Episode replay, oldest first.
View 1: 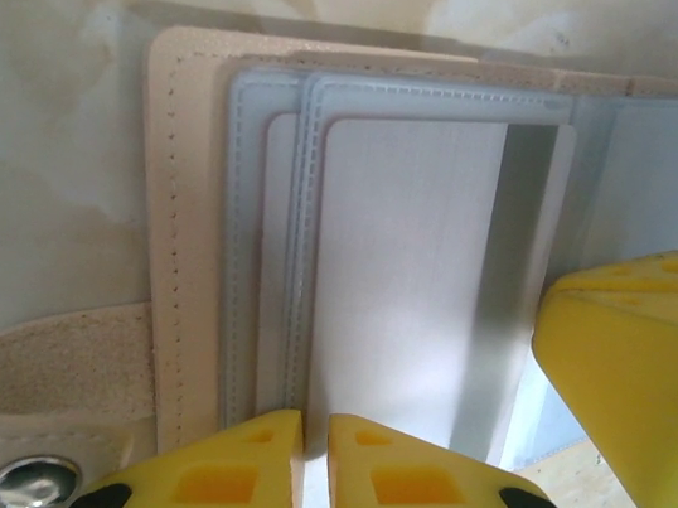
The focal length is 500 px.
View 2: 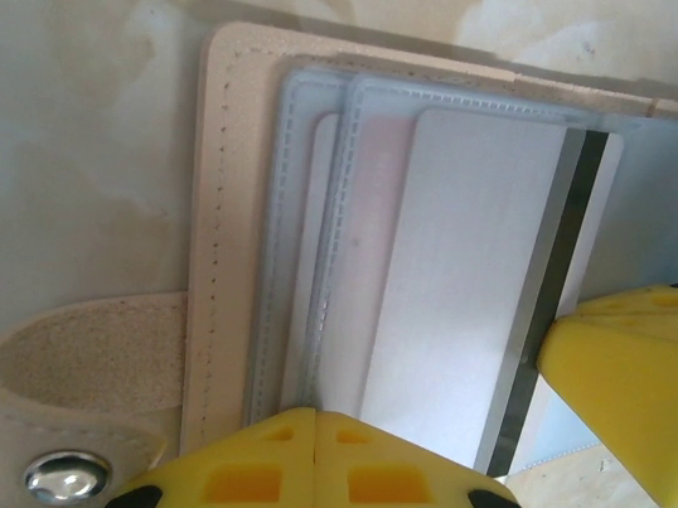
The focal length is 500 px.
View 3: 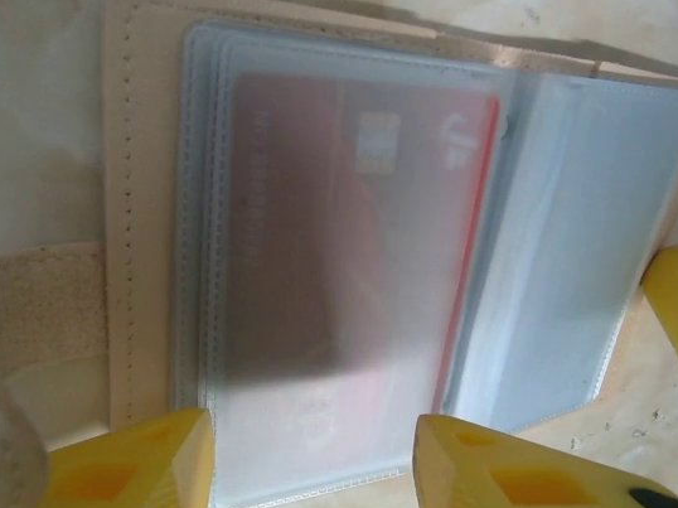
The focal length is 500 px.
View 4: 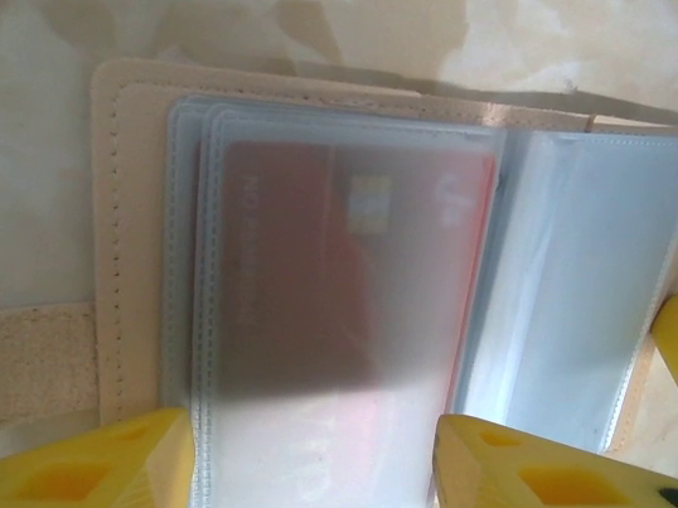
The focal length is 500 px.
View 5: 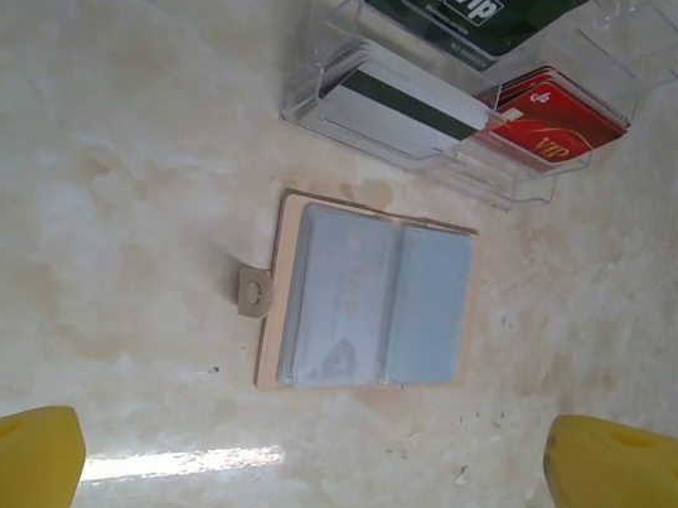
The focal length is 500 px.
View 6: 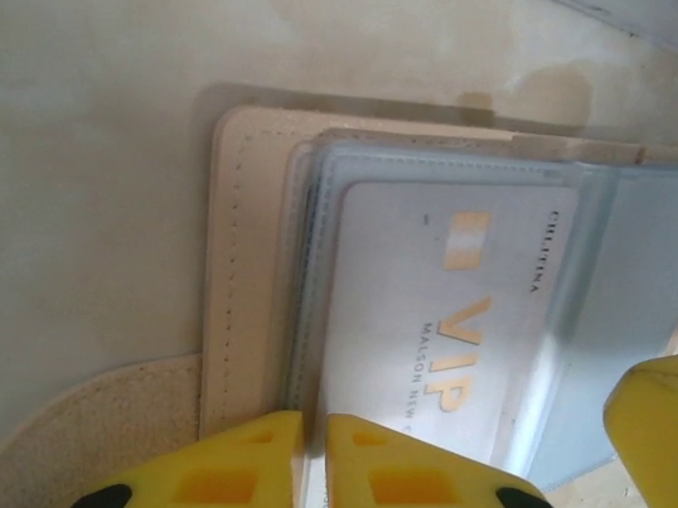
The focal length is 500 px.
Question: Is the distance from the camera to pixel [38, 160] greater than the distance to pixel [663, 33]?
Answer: no

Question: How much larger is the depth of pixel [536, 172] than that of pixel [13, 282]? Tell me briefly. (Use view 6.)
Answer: Close to 3.0 centimetres.

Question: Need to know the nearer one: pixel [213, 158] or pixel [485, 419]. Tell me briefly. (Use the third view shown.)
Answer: Closer: pixel [213, 158]

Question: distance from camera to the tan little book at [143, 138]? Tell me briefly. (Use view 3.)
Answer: Depth: 7.9 centimetres.

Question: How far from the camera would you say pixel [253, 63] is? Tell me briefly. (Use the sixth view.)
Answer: 7.3 centimetres from the camera.

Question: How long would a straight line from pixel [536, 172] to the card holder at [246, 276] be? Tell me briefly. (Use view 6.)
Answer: Around 5.8 centimetres.

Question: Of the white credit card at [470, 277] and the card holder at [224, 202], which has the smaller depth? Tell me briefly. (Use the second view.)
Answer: The nearer one is the card holder.

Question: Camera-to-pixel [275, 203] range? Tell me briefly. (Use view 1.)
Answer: I'd estimate 7.7 centimetres.

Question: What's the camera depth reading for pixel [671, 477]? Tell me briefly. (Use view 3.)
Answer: 23.1 centimetres from the camera.

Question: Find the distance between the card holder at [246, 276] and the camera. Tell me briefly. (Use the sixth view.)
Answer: Looks like 8.3 centimetres.

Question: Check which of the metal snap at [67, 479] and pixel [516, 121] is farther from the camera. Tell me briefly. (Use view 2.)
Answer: The more distant is pixel [516, 121].

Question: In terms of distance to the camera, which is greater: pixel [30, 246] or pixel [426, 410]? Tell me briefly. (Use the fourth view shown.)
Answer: I'd go with pixel [426, 410].

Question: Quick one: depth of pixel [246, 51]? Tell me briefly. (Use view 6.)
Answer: Close to 7.2 centimetres.

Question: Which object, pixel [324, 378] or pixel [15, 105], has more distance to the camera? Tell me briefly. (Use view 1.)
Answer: Probably pixel [324, 378].

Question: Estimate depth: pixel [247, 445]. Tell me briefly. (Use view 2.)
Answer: Pixel [247, 445] sits about 7.5 centimetres away.

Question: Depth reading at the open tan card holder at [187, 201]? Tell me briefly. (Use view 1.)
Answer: That's 7.4 centimetres.

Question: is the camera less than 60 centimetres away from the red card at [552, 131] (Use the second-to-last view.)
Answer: yes

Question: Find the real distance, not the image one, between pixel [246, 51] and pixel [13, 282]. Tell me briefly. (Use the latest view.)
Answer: I'd say 4.7 centimetres.

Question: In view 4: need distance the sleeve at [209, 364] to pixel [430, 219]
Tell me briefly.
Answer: Just about 5.2 centimetres.

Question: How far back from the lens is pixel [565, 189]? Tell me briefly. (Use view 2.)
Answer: Pixel [565, 189] sits about 10.5 centimetres away.

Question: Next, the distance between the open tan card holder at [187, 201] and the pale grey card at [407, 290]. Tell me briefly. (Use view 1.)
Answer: The distance is about 4.3 centimetres.

